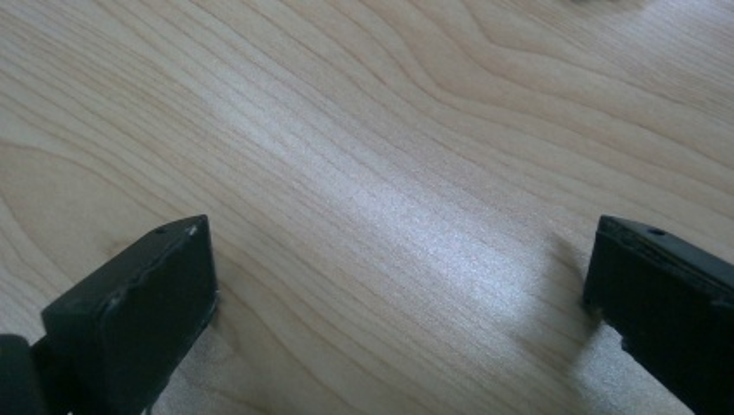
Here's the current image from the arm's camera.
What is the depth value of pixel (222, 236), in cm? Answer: I'd estimate 10.2 cm.
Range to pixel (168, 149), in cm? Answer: 11.0 cm, roughly.
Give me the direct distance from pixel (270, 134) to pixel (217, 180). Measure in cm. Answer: Just about 2.0 cm.
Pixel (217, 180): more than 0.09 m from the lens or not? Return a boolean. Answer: True
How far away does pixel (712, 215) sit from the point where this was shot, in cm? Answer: 10.4 cm.
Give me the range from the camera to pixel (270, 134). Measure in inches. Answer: Close to 4.4 in.
